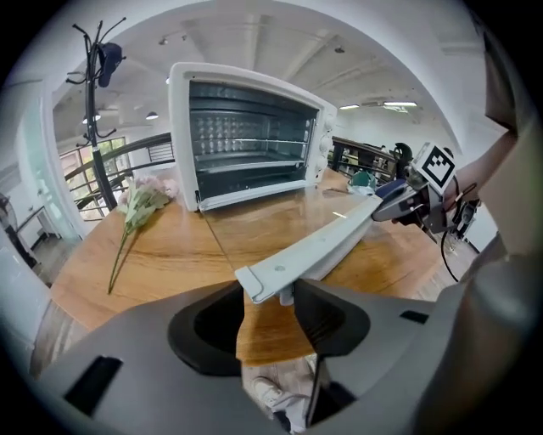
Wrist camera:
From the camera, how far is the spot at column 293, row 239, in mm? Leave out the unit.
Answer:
219
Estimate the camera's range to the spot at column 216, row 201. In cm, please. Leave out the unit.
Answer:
24.2
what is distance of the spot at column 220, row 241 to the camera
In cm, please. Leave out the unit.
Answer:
20.1
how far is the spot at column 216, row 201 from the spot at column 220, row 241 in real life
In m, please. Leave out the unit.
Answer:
0.085
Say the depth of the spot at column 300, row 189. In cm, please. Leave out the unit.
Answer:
40.8
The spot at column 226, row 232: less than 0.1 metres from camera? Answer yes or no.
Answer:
no
